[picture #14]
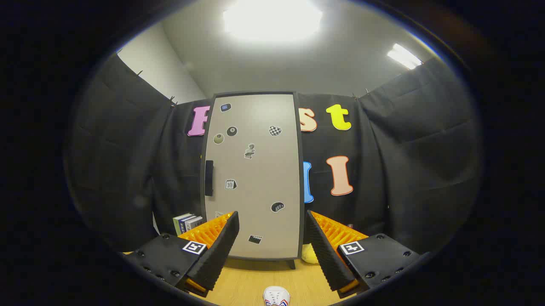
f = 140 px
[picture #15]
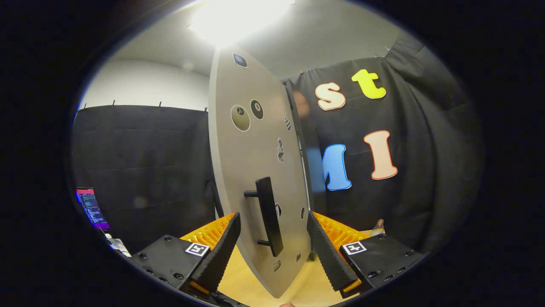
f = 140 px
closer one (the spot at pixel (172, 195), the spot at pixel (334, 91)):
the spot at pixel (334, 91)
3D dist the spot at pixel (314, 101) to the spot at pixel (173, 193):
51 inches
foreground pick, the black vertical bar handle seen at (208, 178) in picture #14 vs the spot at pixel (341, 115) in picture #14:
the black vertical bar handle seen at (208, 178) in picture #14
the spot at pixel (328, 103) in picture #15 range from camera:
30 inches
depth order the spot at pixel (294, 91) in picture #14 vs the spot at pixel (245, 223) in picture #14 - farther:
the spot at pixel (294, 91) in picture #14
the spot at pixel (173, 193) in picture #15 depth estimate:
34 inches
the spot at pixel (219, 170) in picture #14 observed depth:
19 inches
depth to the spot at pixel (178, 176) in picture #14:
33 inches
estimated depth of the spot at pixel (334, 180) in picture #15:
29 inches
